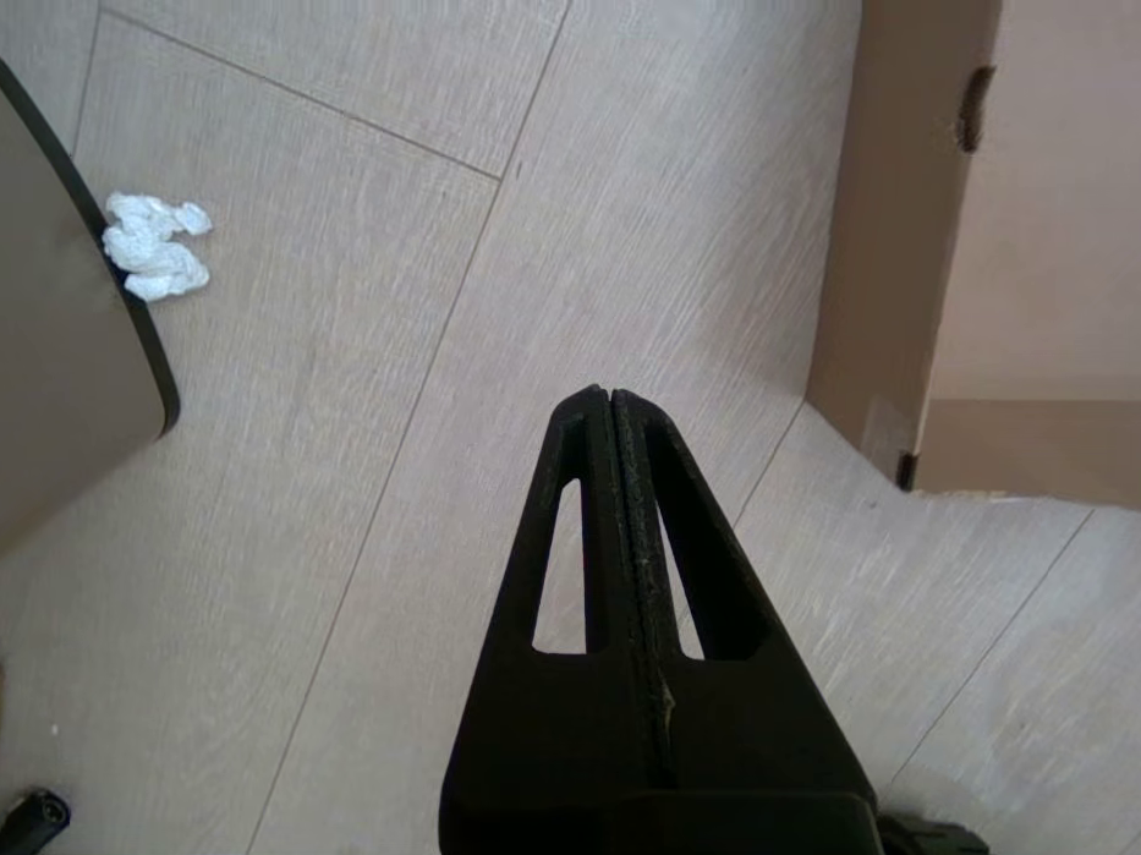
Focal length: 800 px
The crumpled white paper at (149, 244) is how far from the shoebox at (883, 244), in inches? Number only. 13.9
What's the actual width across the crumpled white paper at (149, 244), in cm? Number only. 4.2
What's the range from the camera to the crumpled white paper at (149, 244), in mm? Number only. 398
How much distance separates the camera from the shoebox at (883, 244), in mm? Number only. 354
